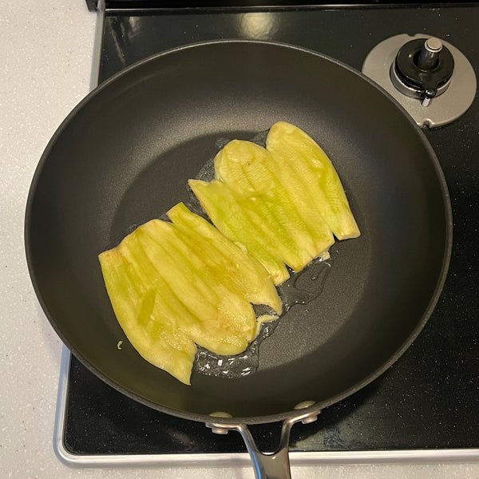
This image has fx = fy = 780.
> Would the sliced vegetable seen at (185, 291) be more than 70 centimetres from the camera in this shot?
Nope.
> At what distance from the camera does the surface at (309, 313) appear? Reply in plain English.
The distance between the lens and the surface at (309, 313) is 57.7 centimetres.
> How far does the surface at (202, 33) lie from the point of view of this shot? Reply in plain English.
The surface at (202, 33) appears at a camera distance of 66.9 centimetres.
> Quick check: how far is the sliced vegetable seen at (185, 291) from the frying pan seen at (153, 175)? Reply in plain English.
The sliced vegetable seen at (185, 291) and the frying pan seen at (153, 175) sit about 10.8 centimetres from each other.
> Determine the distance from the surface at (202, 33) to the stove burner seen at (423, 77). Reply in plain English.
The surface at (202, 33) and the stove burner seen at (423, 77) sit about 19.0 centimetres from each other.
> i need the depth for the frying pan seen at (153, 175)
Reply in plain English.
The frying pan seen at (153, 175) is at a depth of 62.4 centimetres.
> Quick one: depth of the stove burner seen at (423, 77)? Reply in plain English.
Measured from the camera, the stove burner seen at (423, 77) is 62.8 centimetres away.
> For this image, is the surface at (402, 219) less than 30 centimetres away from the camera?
Nope.
